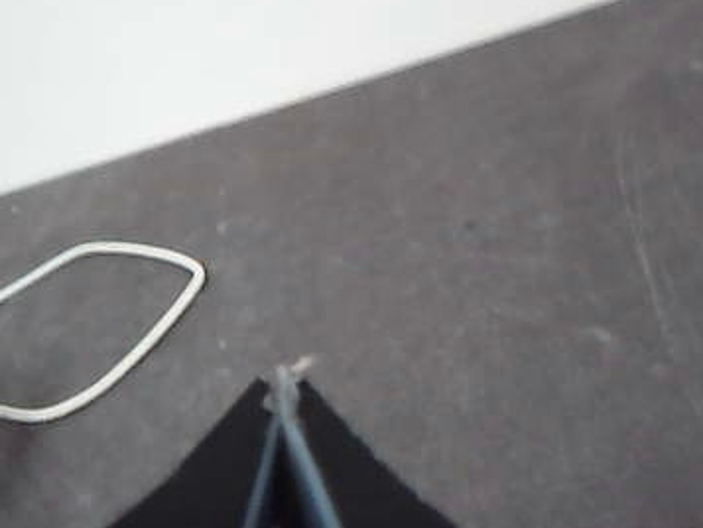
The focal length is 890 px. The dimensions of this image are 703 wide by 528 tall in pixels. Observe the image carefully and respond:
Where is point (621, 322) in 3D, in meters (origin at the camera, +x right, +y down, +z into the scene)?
(0.133, 0.028, 0.452)

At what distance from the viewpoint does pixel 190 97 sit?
2.619ft

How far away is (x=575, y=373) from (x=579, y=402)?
0.02 m

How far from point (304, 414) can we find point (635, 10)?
712 mm

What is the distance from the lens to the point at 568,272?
0.49 m

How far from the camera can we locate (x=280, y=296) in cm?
55.6

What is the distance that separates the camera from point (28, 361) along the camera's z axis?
579mm

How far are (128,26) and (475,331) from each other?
454mm

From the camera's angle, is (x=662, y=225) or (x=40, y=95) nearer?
(x=662, y=225)

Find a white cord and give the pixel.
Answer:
(48, 412)

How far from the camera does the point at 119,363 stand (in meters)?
0.55

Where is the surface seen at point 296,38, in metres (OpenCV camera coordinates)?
(-0.049, -0.200, 0.777)

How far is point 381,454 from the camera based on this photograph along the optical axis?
425 mm

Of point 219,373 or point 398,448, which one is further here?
point 219,373

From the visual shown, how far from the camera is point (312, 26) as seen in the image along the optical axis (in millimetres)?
771

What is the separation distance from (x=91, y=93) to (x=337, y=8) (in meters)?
0.24

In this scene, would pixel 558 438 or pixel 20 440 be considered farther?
pixel 20 440

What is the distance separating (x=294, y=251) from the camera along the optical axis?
0.60 m
